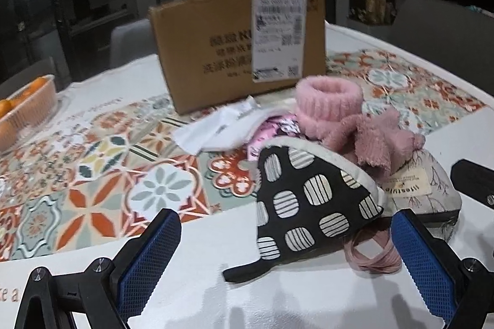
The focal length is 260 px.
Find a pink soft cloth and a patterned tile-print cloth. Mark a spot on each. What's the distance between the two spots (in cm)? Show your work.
Pink soft cloth: at (325, 101), depth: about 25.2 cm
Patterned tile-print cloth: at (89, 184), depth: about 23.5 cm
Offset in the image plane: about 28.4 cm
Depth offset = 25.2 - 23.5 = 1.7 cm
Distance = sqrt(offset in the image plane^2 + depth offset^2) = sqrt(28.4^2 + 1.7^2) = 28.5 cm
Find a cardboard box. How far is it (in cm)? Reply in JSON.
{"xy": [203, 35], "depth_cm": 28.8}
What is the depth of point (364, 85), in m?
0.38
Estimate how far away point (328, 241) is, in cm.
15.1
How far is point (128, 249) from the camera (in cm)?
7.4
